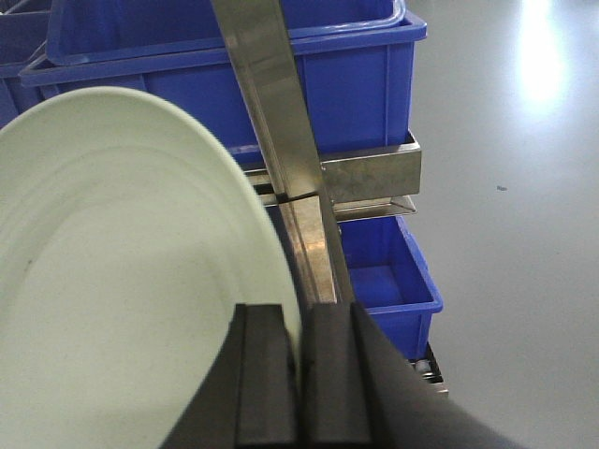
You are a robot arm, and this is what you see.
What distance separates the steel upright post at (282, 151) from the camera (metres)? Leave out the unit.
0.526
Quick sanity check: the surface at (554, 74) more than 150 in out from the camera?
no
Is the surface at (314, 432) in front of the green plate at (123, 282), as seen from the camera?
yes
